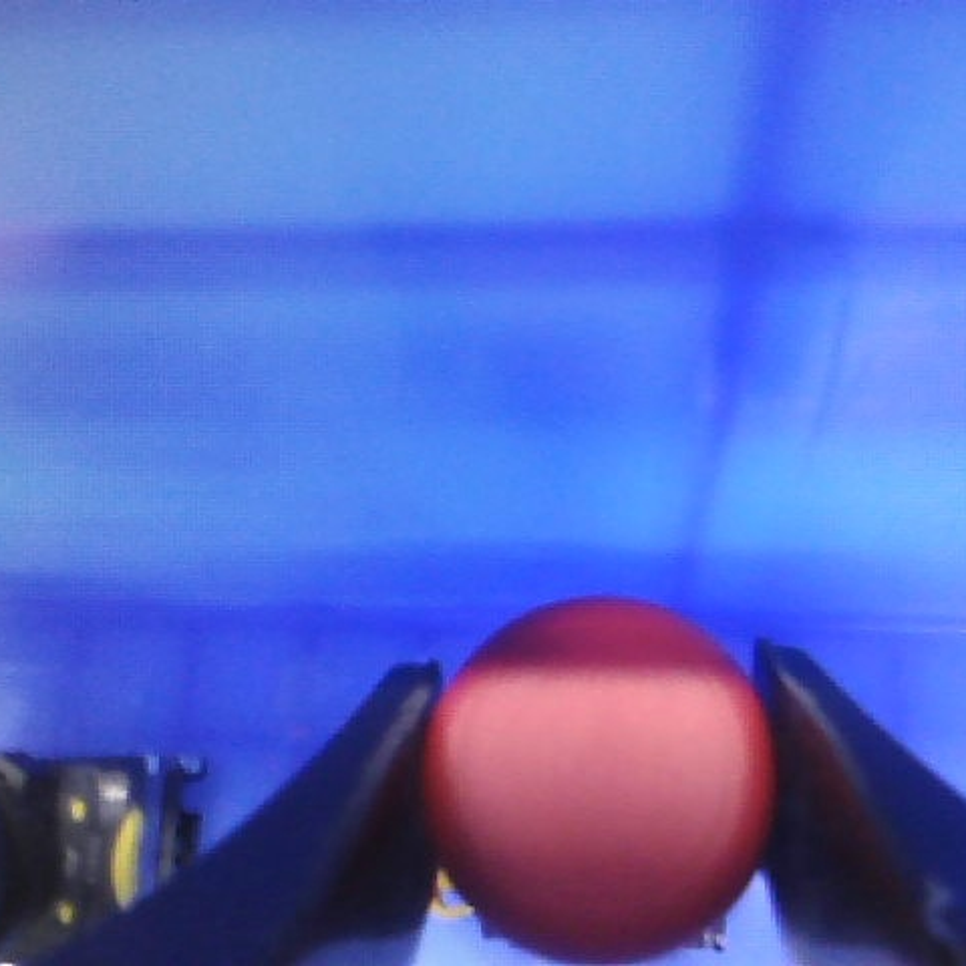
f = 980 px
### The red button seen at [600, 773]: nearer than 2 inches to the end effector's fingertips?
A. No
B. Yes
B

